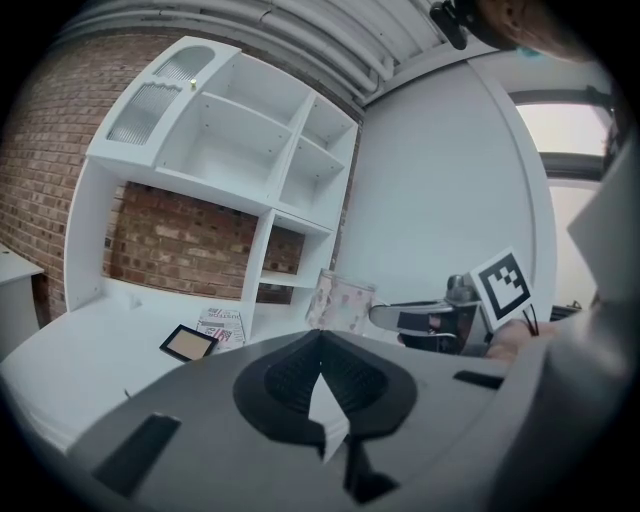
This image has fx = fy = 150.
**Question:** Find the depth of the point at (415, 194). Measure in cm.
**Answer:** 74.0 cm.

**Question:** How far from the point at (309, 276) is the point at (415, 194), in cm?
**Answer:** 74.4 cm.

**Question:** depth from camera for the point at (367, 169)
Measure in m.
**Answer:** 1.036 m.

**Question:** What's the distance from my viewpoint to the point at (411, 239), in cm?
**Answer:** 72.6 cm.

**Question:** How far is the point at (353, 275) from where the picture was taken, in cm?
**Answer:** 97.1 cm.

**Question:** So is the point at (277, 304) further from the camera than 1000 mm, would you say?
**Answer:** No.

